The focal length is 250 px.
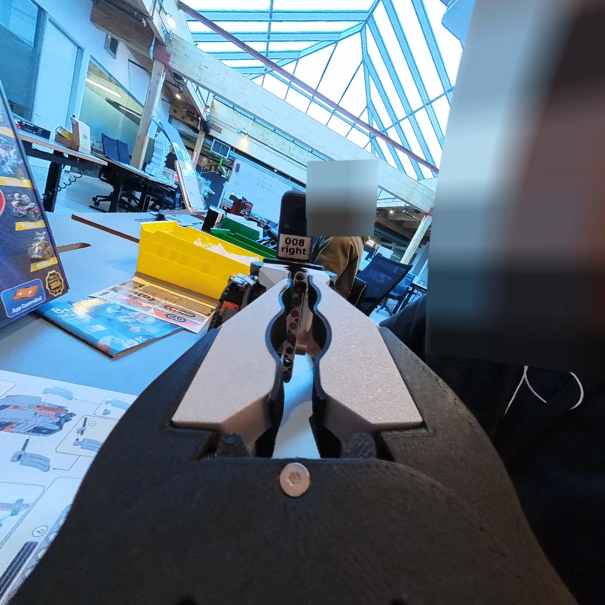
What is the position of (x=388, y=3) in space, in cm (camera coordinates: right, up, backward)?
(144.3, 504.5, -428.0)

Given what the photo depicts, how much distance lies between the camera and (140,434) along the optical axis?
0.06 m

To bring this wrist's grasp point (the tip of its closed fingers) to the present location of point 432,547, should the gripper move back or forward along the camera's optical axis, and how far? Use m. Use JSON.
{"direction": "back", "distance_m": 0.111}

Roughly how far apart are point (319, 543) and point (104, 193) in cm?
621.3

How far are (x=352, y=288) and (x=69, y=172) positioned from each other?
5144 millimetres

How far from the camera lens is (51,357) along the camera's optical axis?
0.844ft

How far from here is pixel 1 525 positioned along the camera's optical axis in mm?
139

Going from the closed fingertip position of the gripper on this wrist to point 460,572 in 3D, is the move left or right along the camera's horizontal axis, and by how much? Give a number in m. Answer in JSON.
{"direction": "right", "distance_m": 0.025}

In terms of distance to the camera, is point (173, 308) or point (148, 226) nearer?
point (173, 308)

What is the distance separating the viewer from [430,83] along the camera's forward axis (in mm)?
4899

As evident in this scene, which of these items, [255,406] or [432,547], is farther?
[255,406]

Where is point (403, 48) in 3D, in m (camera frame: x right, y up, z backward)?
(1.868, 4.700, -4.695)

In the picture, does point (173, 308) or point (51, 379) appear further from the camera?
point (173, 308)

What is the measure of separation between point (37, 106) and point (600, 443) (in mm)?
6823

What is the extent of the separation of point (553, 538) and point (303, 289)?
29.2cm

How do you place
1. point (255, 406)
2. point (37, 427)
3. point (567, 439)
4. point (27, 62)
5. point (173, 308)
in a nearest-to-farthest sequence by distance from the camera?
point (255, 406) → point (37, 427) → point (567, 439) → point (173, 308) → point (27, 62)

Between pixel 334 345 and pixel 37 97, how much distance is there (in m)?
6.69

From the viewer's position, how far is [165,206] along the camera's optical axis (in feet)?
14.13

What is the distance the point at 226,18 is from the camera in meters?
4.90

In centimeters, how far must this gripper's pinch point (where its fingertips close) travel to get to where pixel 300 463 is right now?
11.1

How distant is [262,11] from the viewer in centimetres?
476.4

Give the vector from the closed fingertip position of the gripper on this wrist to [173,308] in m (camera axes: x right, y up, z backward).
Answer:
(-0.230, -0.025, -0.300)

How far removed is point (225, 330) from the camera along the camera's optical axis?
95 mm

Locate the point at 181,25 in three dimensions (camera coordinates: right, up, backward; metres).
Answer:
(-2.275, 5.220, -4.792)

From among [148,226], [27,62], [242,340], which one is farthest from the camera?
[27,62]

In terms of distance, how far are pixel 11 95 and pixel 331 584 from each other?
646.0 centimetres

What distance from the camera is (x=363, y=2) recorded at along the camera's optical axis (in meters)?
4.46
